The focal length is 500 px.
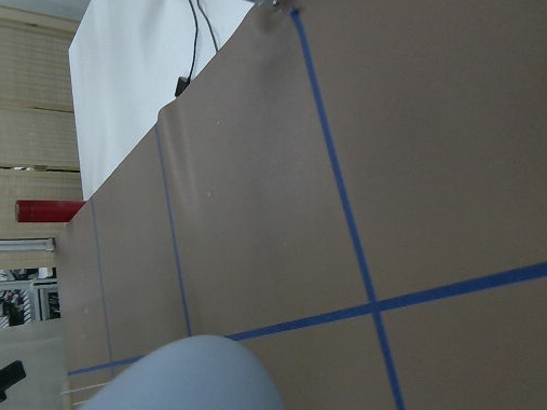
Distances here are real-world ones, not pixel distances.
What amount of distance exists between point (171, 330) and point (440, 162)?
1.924 feet

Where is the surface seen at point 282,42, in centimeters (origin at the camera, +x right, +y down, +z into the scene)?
(1.0, -20.1, 62.3)

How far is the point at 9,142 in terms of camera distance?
80.55 inches

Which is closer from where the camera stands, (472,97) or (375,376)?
(472,97)

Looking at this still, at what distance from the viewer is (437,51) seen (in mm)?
446

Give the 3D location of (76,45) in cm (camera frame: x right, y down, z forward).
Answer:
(-70.5, -56.9, 176.5)

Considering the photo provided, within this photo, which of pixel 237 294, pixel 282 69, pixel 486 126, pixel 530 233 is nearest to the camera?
pixel 530 233

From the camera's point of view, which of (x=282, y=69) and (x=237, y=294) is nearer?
(x=282, y=69)

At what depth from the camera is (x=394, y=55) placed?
486 millimetres

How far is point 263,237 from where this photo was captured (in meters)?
0.669

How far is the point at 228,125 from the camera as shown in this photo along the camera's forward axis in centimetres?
73.4

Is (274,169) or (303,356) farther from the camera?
(274,169)

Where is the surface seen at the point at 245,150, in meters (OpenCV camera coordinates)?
(-0.039, -0.076, 0.698)

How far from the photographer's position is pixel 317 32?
22.47 inches

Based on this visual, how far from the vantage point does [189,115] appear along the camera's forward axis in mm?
825

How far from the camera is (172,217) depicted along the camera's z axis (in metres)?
0.861

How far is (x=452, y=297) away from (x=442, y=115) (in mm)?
159

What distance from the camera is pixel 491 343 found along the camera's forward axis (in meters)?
0.410

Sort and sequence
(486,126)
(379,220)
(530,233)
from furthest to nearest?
(379,220), (486,126), (530,233)

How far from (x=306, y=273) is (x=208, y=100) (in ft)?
1.094

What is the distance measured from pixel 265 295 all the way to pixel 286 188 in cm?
14.8

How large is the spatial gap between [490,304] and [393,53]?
0.247 metres

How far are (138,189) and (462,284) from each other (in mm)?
696
